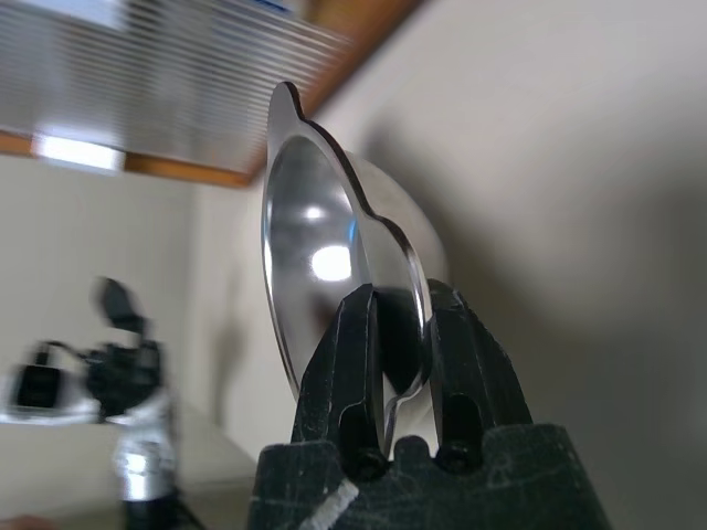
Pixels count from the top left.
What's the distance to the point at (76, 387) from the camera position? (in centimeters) 37.7 cm
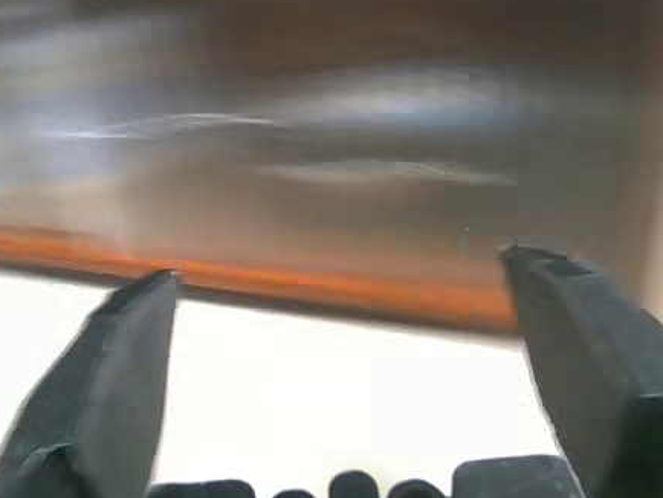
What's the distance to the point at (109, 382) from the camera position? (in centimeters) 7.1 cm
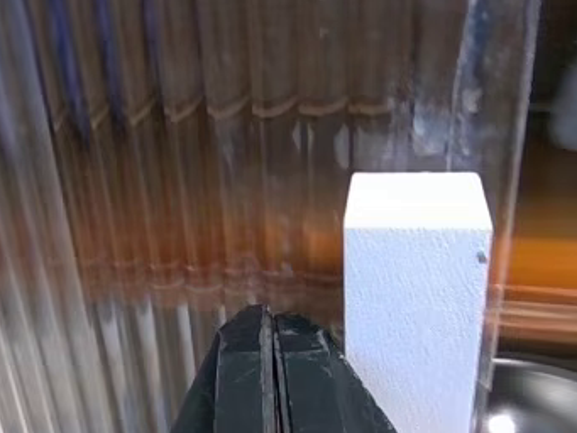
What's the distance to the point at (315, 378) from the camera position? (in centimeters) 9.2 cm
